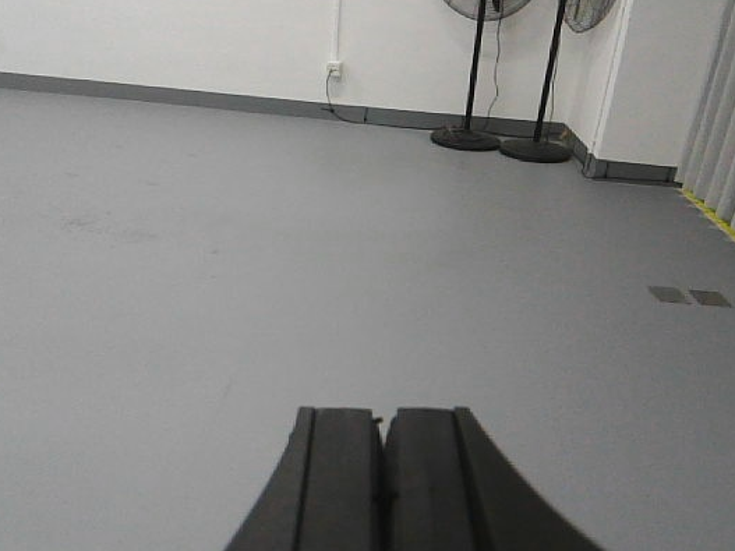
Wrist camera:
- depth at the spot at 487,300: 2131 mm
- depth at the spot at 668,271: 2413 mm
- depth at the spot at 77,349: 1743 mm
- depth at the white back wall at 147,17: 3850 mm
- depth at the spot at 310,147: 3488 mm
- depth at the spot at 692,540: 1316 mm
